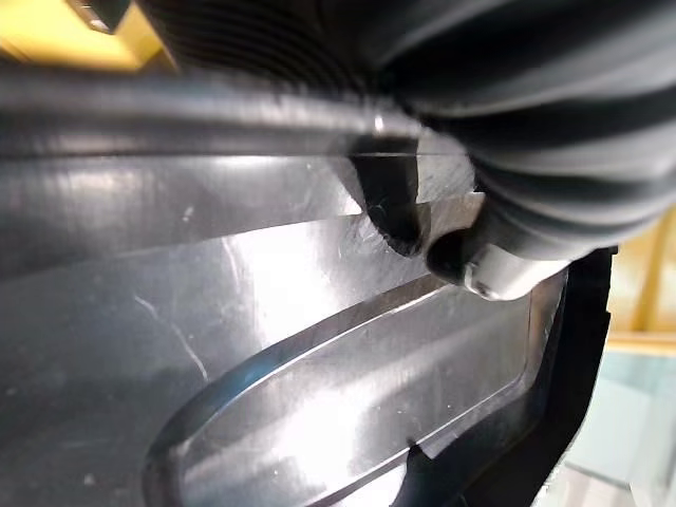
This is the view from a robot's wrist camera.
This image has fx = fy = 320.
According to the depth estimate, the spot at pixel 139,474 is 3.2 inches from the camera.
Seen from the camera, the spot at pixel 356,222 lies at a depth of 4.0 inches.
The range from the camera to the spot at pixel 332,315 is 4.4 inches.
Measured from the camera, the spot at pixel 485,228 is 3.2 inches away.
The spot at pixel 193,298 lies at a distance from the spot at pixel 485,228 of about 3.1 inches.
